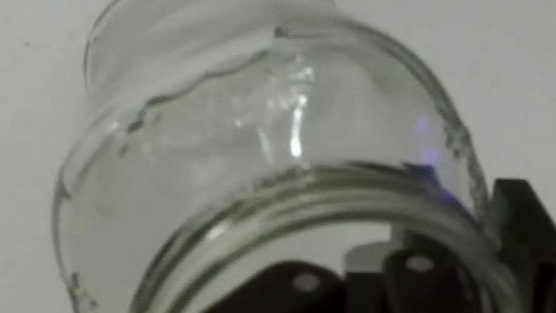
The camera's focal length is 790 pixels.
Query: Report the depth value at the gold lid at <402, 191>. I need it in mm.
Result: no gold lid in this image
Query: Distance of the jar at <274, 118> from the lens (mm)?
Result: 165
